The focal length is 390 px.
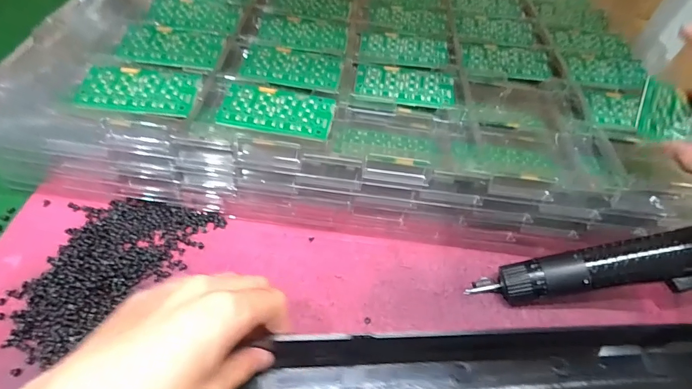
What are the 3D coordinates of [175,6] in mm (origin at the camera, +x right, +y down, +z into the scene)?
(-182, -201, 419)

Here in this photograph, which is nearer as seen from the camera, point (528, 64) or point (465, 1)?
point (528, 64)

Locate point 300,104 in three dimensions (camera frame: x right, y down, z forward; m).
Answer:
(-0.039, -0.078, 0.338)

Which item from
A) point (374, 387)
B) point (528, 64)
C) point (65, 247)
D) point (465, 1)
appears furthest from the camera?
point (465, 1)

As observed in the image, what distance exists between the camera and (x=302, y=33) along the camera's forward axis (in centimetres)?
42.3

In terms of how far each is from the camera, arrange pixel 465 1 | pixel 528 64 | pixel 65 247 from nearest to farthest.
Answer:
pixel 65 247 < pixel 528 64 < pixel 465 1

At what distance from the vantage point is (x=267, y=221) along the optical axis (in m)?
0.359

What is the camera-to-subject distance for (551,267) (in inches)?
12.44

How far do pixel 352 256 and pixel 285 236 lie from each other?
0.206 ft

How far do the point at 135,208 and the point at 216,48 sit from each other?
16.8cm

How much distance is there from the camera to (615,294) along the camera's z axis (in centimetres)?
34.8

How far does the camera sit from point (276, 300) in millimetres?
237

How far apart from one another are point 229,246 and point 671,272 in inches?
13.79

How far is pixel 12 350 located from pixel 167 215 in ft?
0.456

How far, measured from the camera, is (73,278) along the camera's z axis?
0.299 m

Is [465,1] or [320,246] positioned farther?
[465,1]

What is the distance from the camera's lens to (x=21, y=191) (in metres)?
0.366

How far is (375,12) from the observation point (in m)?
0.472

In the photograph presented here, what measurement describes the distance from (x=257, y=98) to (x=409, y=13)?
0.249m

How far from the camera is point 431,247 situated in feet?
1.184

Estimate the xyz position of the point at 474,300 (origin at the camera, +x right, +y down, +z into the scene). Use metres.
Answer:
(0.109, 0.090, 0.334)

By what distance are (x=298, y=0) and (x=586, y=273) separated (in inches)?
16.43

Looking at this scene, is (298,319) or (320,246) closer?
(298,319)
